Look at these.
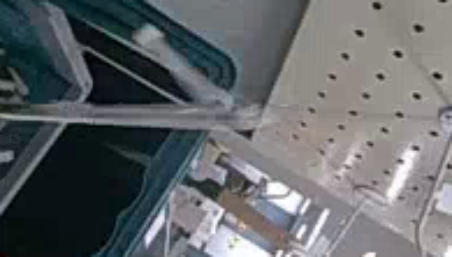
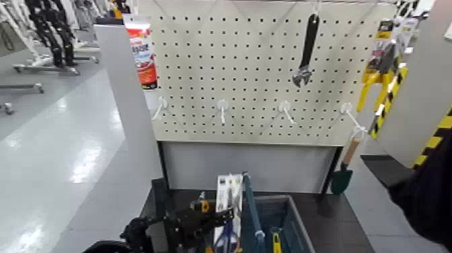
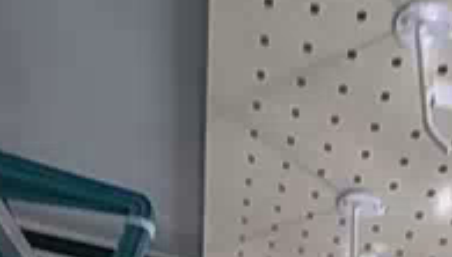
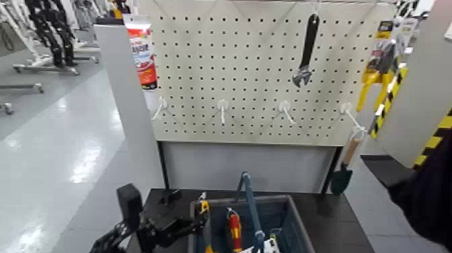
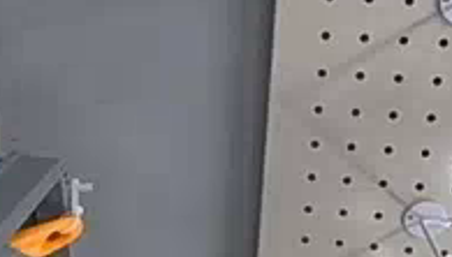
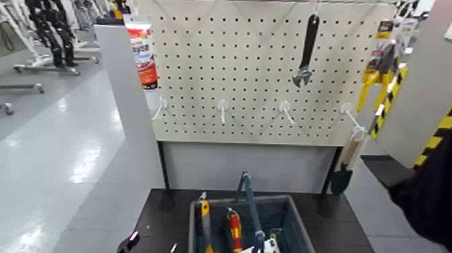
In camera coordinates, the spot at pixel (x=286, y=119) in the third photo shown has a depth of 37.9cm.
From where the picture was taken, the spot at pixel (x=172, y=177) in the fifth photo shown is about 46.5cm away.
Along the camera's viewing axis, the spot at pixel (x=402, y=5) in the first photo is 30.3cm out.
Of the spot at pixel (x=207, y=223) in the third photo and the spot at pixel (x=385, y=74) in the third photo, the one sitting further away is the spot at pixel (x=207, y=223) in the third photo.
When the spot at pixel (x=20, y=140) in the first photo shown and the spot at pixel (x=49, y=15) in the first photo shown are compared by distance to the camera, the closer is the spot at pixel (x=49, y=15) in the first photo shown.
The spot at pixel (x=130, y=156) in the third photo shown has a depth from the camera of 49.5cm.
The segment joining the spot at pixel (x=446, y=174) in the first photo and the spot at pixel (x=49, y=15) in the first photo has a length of 32.8cm.
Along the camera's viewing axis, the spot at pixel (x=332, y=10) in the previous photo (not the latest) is 37.7cm out.
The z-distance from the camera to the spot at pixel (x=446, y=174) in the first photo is 41.6cm.
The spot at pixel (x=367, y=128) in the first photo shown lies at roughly 42.1cm from the camera.
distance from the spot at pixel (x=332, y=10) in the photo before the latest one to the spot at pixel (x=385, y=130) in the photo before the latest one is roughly 10.4cm
